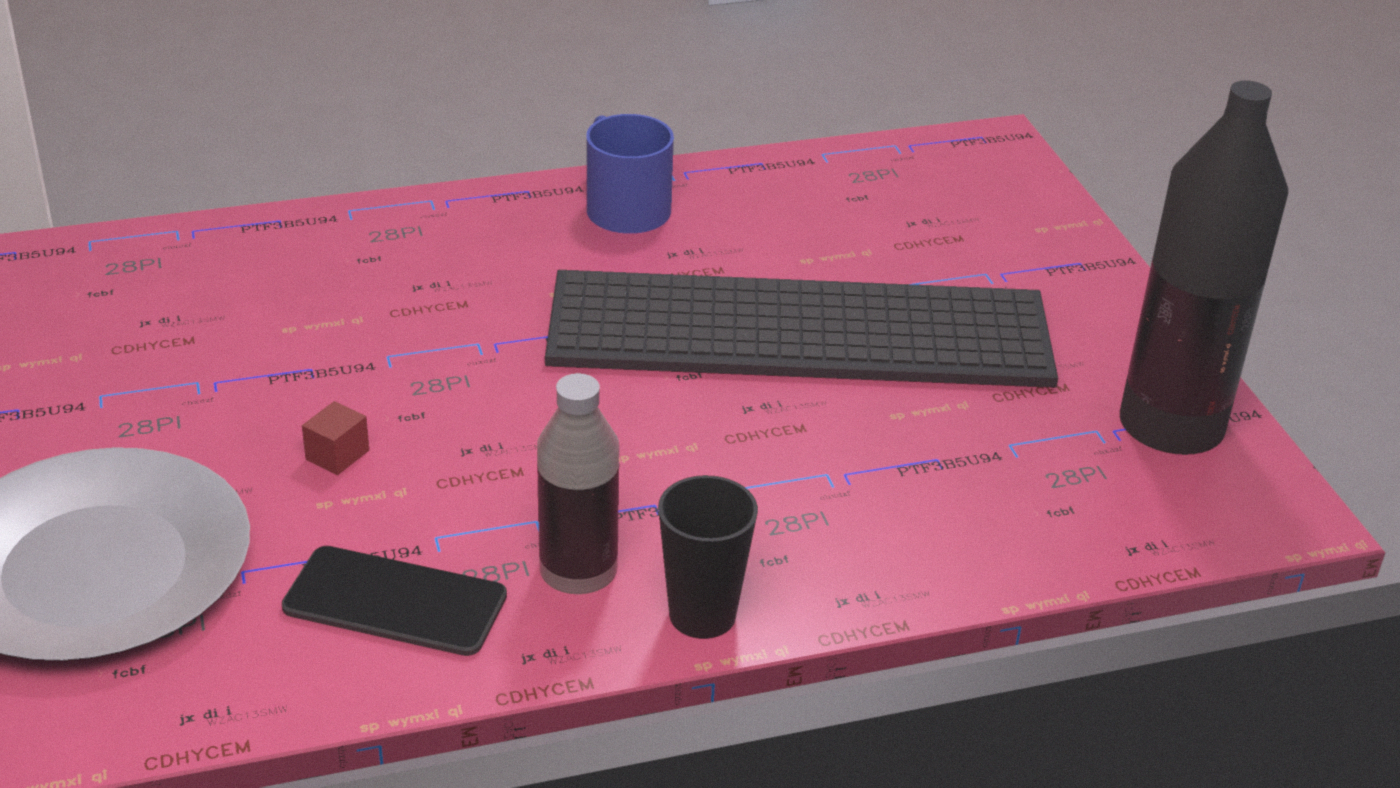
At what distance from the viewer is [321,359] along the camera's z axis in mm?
1630

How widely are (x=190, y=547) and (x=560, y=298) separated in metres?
0.41

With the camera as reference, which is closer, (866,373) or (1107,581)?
(1107,581)

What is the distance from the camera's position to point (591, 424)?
1.34m

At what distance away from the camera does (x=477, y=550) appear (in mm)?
1449

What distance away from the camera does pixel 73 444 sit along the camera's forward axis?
1.53 meters

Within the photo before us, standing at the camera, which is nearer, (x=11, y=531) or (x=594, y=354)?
(x=11, y=531)

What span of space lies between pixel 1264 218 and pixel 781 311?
43.1 cm

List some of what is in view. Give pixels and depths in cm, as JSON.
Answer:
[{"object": "phone", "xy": [395, 600], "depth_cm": 139.2}, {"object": "mug", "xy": [626, 180], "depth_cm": 176.4}]

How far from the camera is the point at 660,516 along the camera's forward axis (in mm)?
1330

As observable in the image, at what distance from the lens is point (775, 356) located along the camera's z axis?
1631 millimetres

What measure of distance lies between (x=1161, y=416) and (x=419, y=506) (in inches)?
23.48

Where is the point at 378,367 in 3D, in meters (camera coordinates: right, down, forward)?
(-0.271, -0.022, 1.624)

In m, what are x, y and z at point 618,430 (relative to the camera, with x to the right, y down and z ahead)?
(-0.066, 0.030, 1.569)

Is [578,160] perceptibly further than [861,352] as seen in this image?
Yes

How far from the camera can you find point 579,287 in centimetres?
169.8

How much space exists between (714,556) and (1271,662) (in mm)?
491

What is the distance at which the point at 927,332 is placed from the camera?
1663mm
